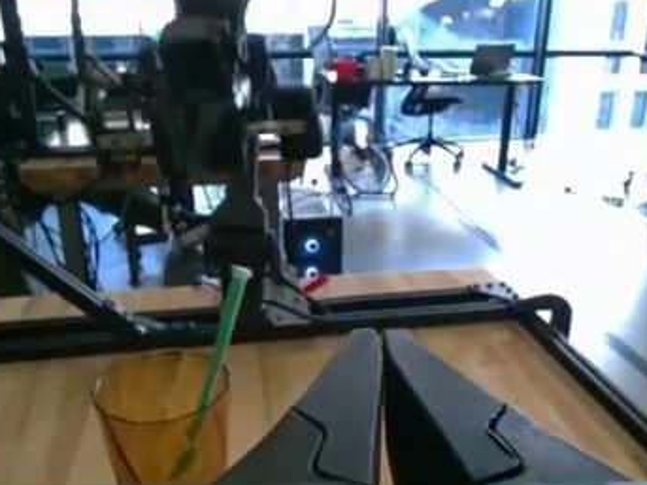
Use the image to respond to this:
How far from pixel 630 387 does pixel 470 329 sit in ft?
5.48

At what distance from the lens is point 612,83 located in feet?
16.81

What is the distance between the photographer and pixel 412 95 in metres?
4.72

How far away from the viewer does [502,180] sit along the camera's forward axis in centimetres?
471.3

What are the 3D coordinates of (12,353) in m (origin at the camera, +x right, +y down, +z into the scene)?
(-0.371, 0.133, 0.734)

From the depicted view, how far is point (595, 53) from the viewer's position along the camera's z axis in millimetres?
5035

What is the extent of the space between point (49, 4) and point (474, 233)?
123.65 inches

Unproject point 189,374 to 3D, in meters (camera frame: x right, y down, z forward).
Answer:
(-0.098, 0.097, 0.450)

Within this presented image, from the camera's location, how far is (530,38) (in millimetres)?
4990

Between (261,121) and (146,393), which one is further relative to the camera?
(261,121)

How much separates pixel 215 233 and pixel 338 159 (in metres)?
3.81

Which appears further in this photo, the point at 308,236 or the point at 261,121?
the point at 308,236

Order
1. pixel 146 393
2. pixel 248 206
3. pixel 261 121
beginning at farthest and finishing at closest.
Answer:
pixel 248 206 > pixel 261 121 > pixel 146 393

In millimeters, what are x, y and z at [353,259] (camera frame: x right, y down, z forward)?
(159, 91, 3241)

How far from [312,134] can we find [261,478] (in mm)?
456

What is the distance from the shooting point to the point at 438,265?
3.19 metres

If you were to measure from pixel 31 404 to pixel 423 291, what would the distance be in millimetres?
520

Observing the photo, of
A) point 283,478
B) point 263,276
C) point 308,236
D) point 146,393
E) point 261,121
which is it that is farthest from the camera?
point 308,236

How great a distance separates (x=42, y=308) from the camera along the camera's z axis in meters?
0.85

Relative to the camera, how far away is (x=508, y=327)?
81.2 cm

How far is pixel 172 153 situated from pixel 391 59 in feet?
13.55

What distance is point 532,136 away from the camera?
5.14 meters

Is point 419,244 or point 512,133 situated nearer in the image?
point 419,244
